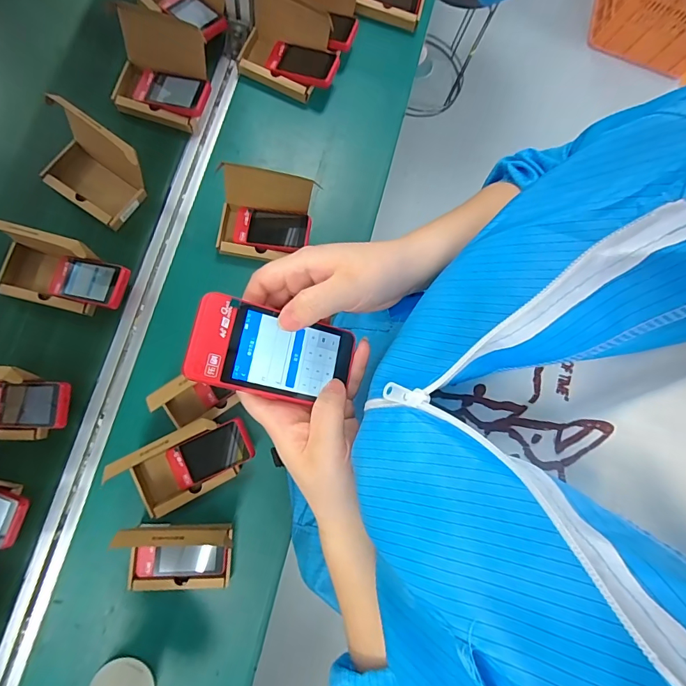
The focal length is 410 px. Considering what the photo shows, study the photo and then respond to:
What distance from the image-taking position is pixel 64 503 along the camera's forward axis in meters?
0.605

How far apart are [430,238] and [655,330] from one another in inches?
7.21

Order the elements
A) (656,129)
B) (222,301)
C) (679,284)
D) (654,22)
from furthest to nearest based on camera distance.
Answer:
(654,22) → (222,301) → (656,129) → (679,284)

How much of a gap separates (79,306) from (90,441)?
0.205 m

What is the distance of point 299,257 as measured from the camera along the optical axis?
0.969ft

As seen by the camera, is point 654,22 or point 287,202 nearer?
point 287,202

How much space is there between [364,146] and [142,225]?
1.372 feet

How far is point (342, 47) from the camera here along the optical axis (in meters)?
0.741

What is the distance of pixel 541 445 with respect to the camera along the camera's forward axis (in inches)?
9.08

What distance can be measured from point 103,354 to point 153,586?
34.7 centimetres

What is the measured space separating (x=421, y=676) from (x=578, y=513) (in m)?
0.136

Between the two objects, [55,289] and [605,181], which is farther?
[55,289]

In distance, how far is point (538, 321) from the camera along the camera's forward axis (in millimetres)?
195

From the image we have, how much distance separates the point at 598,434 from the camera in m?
0.203

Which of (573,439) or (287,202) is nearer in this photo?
(573,439)

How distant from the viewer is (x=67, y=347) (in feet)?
2.081

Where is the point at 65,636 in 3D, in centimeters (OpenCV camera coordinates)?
(-38.4, 40.4, 57.0)

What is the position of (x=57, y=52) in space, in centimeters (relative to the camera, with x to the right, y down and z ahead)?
(-56.8, -58.0, 78.5)

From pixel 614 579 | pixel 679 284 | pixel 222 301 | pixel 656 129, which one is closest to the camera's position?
pixel 614 579

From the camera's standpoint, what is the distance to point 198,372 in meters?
0.272

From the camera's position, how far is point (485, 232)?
0.914 feet

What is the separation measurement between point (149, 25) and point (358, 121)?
0.383 metres

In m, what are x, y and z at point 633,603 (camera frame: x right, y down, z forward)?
(0.094, 0.084, 0.141)
